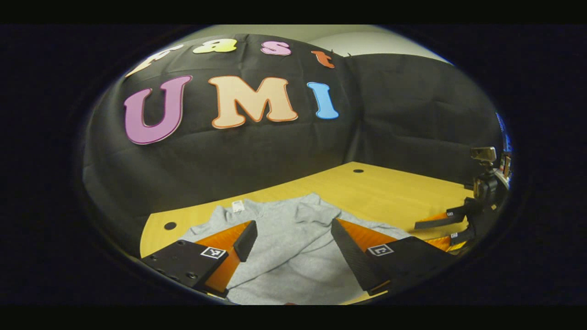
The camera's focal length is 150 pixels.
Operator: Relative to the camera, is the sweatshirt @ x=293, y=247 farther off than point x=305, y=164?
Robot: no
